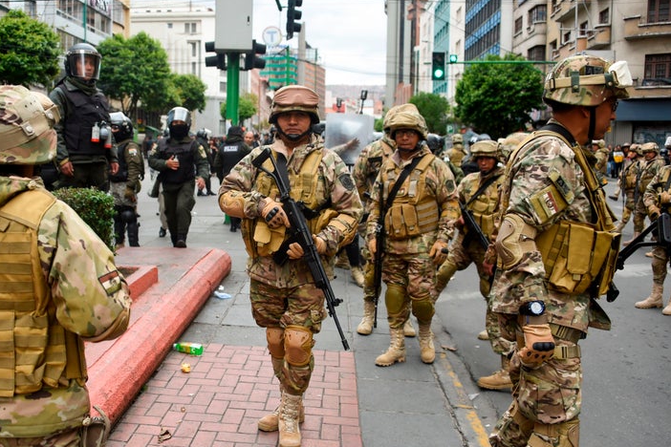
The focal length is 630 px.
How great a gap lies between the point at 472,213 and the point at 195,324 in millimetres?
2906

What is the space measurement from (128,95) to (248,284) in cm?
5122

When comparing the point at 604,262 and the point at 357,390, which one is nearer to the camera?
the point at 604,262

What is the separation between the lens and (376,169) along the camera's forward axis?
6916mm

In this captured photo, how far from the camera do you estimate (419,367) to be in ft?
17.9

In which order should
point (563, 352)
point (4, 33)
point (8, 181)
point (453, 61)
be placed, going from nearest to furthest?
point (8, 181)
point (563, 352)
point (453, 61)
point (4, 33)

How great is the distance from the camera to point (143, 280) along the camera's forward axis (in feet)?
19.9

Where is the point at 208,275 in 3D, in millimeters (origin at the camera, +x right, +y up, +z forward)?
(-1412, -581, 7033)

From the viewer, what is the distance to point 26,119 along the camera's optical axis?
226 centimetres

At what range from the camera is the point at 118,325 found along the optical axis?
223 centimetres

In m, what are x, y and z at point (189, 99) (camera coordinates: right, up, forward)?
(-17.75, 15.07, 76.92)

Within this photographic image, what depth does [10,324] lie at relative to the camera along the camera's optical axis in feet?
7.13

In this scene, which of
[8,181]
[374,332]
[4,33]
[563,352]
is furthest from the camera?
[4,33]

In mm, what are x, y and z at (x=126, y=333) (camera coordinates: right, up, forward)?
(-1569, -830, 4740)

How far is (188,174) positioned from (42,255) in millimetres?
6892

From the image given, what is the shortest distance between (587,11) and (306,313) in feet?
128

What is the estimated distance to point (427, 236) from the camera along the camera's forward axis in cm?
538

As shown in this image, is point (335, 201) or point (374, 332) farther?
point (374, 332)

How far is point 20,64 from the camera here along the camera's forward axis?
28.8 m

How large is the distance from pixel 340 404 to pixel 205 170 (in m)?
5.48

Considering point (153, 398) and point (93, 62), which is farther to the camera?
point (93, 62)

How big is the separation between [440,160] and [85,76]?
3730mm

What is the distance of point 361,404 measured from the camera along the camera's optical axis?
458cm
